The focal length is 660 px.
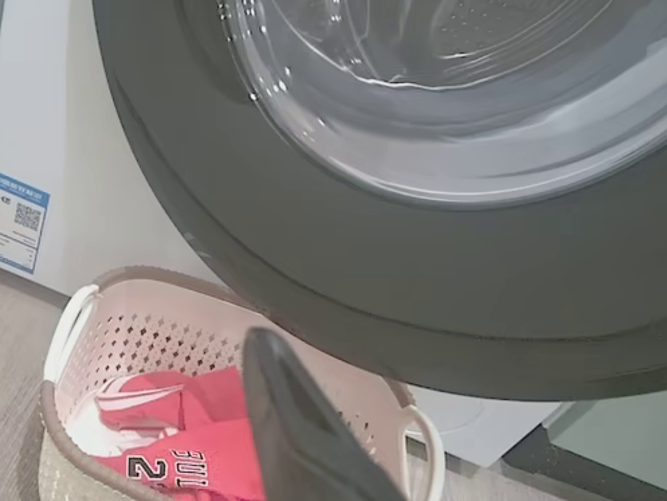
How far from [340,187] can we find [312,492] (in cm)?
47.0

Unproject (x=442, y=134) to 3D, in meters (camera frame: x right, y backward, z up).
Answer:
(0.082, -0.587, 0.092)

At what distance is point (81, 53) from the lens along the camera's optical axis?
540 mm

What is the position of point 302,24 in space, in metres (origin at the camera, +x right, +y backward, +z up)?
(-0.027, -0.555, 0.179)

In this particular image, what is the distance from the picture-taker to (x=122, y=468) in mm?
483

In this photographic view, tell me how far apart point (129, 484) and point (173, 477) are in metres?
0.09

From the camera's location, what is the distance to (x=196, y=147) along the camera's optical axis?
0.54 meters

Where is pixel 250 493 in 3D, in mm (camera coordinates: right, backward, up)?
(-60, -496, -187)

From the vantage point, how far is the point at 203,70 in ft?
1.69

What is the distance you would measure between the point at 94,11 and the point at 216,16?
0.10 metres

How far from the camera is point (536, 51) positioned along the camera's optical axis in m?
0.57

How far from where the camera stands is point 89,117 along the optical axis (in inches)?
22.47

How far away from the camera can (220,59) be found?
515 mm

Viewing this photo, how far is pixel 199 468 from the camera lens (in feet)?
1.61

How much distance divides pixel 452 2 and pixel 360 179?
0.480ft

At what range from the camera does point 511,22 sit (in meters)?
0.56
